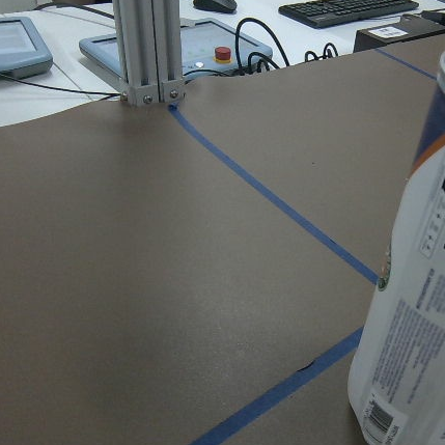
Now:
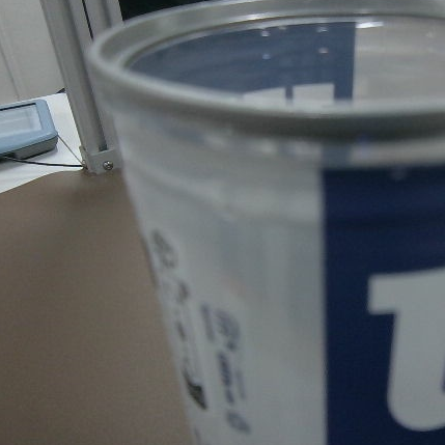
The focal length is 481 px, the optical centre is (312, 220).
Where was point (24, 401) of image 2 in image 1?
[144, 290]
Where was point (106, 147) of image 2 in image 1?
[147, 82]
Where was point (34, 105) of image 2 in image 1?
[20, 22]
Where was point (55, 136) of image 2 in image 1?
[50, 59]
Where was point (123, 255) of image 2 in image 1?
[186, 182]
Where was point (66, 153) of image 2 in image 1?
[61, 76]
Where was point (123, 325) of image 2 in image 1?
[205, 237]
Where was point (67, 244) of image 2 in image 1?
[132, 168]
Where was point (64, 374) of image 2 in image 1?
[169, 272]
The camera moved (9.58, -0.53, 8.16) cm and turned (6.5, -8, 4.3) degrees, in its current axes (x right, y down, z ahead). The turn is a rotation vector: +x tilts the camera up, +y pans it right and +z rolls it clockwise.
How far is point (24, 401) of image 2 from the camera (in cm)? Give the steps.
In image 1: (144, 290)
Lens distortion: small
Corrected for the turn = (144, 290) rotated by (-6.5, 8, -4.3) degrees = (221, 353)
Shift in x = 221 - 24 = 197 px
Pixels from centre = 221 - 312 = -91 px
Depth = (focal length × move right - pixels from centre × move ahead) / shift = (481 × 9.58 - (-91) × 8.16) / 197 = (4607.98 - (-742.56)) / 197 = 5350.54 / 197 = 27.2 cm
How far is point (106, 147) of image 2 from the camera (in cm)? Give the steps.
In image 1: (147, 82)
Lens distortion: small
Corrected for the turn = (147, 82) rotated by (-6.5, 8, -4.3) degrees = (215, 153)
Shift in x = 215 - 106 = 109 px
Pixels from centre = 215 - 312 = -97 px
Depth = (focal length × move right - pixels from centre × move ahead) / shift = (481 × 9.58 - (-97) × 8.16) / 109 = (4607.98 - (-791.52)) / 109 = 5399.5 / 109 = 49.5 cm
